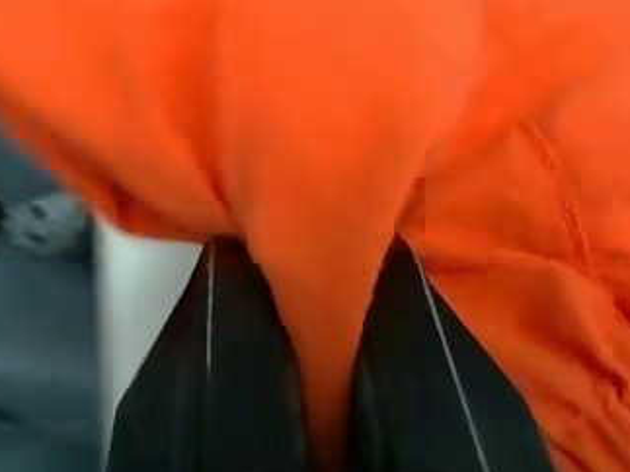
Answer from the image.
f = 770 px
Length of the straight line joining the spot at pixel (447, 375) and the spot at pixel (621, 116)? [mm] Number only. 55
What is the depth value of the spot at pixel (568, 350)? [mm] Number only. 98
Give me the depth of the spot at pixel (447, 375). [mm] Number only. 66
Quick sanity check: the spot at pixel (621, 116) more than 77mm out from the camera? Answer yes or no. yes
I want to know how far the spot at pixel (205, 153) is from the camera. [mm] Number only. 76
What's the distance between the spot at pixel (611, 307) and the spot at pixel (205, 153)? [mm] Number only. 55
